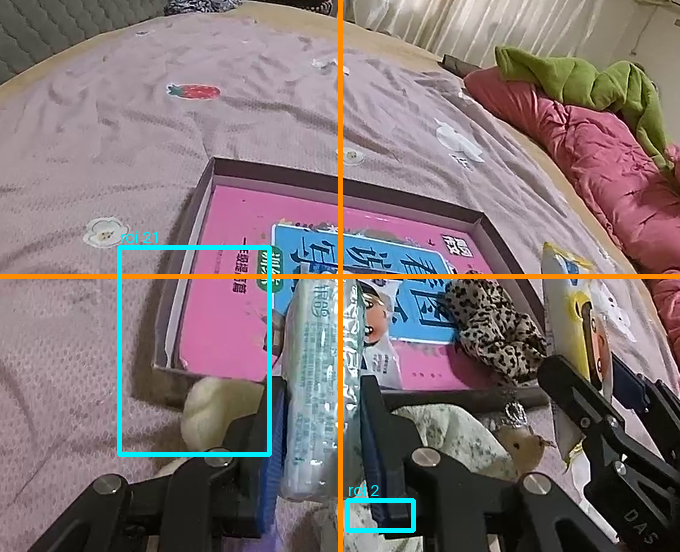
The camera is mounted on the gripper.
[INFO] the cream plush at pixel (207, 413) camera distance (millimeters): 143
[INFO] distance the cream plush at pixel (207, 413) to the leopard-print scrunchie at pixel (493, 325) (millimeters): 207
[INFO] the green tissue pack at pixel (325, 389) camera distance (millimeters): 105
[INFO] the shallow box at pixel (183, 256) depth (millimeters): 236
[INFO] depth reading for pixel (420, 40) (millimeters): 2347
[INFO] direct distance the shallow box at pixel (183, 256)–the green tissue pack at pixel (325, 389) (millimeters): 172
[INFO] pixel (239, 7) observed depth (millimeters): 1136
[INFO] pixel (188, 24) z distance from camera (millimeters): 657
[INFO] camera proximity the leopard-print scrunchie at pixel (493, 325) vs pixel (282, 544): pixel (282, 544)
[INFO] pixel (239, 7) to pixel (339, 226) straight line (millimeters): 1350
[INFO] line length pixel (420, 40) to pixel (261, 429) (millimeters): 2979
